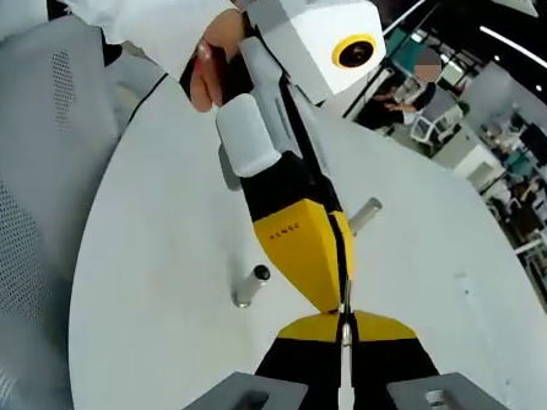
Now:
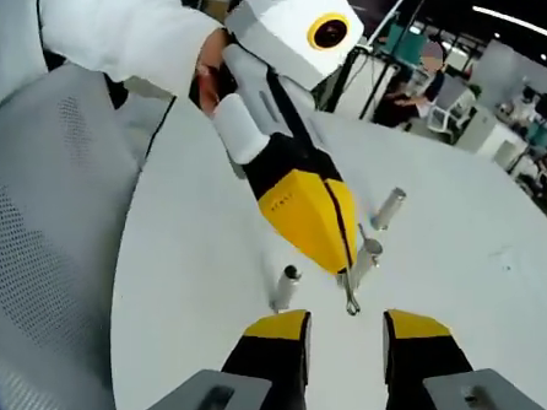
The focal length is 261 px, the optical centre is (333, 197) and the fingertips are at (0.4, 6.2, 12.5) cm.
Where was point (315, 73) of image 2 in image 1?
[327, 90]
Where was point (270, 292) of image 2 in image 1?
[233, 286]
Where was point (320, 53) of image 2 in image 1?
[340, 71]
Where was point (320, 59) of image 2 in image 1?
[338, 78]
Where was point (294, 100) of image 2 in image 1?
[302, 113]
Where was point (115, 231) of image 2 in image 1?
[87, 194]
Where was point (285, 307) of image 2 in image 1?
[247, 302]
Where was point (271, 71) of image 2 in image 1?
[284, 77]
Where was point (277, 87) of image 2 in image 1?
[288, 96]
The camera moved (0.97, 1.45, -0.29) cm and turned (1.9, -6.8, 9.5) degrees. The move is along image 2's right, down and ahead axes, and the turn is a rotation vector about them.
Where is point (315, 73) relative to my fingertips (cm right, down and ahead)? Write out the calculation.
Match in image 1: (327, 90)
Lens distortion: too large to triangulate
Depth ≈ 16.5 cm
Right of the camera ≈ -1.2 cm
Down from the camera ≈ -8.5 cm
Offset = (right, down, depth) - fingertips = (-1.2, -8.5, 16.5) - (0.4, 6.2, 12.5) = (-1.6, -14.7, 4.0) cm
Would the fingertips close on that exact spot? no
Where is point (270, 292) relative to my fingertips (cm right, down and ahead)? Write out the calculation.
Match in image 1: (233, 286)
Lens distortion: too large to triangulate
Depth ≈ 23.3 cm
Right of the camera ≈ -6.1 cm
Down from the camera ≈ 9.1 cm
Offset = (right, down, depth) - fingertips = (-6.1, 9.1, 23.3) - (0.4, 6.2, 12.5) = (-6.5, 2.9, 10.8) cm
Would the fingertips close on that exact spot? no
